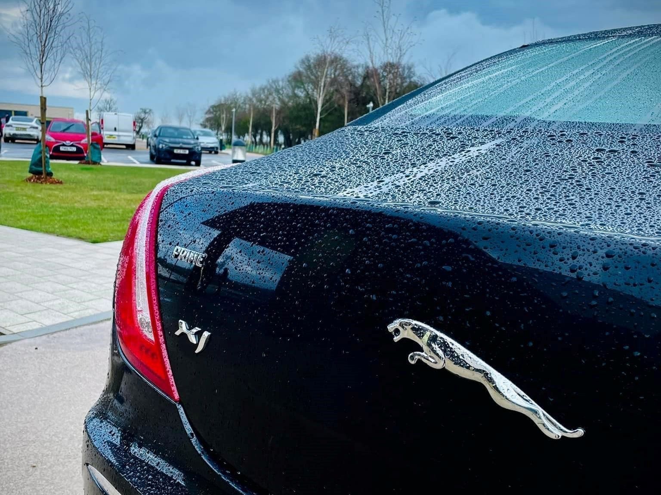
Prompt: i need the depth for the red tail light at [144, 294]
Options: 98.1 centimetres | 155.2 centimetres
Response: 155.2 centimetres

